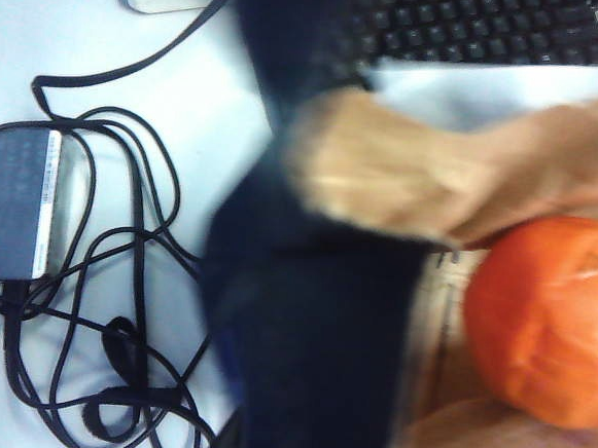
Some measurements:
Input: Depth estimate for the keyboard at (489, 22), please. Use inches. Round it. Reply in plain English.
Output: Close to 15 inches.
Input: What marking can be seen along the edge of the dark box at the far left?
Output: A pale label strip with small print
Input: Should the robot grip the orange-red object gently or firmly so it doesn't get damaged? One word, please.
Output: Gently
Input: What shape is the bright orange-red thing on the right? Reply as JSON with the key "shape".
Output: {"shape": "round"}
